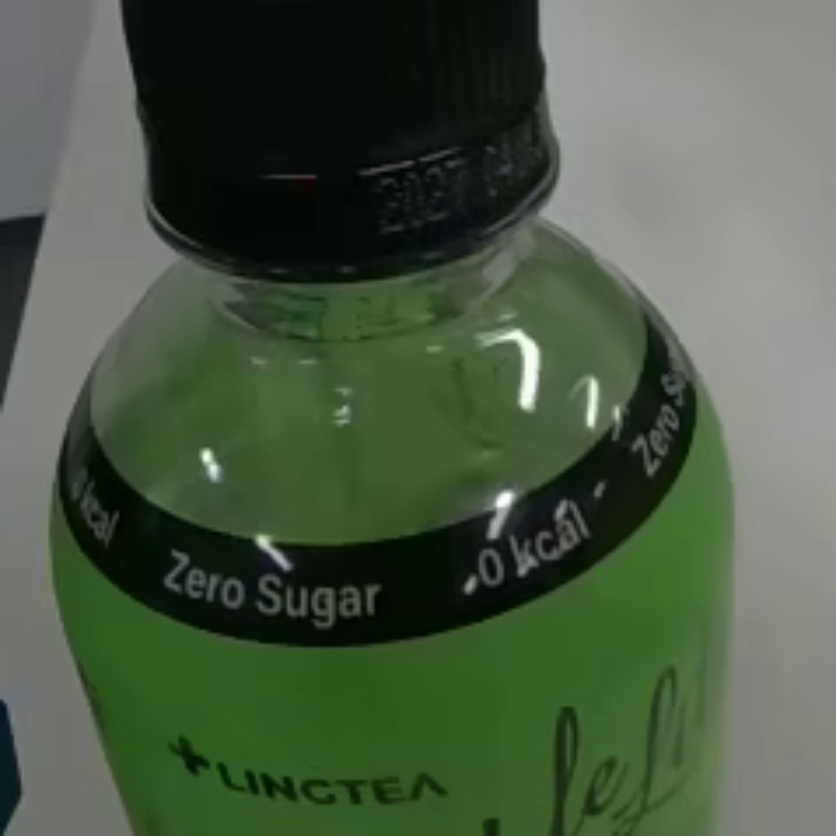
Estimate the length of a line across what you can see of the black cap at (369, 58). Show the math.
Physical size ≈ 2.9 cm
Endpoints: (137, 84), (537, 40)
Apparent size = √((537 - 137)² + (84 - 40)²) = 402 px
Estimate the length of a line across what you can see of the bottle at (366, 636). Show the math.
Physical size ≈ 5.6 cm
Endpoints: (66, 620), (722, 655)
Apparent size = √((722 - 66)² + (655 - 620)²) = 657 px
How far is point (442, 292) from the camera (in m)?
0.102
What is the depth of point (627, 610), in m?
0.108
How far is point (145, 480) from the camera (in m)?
0.106
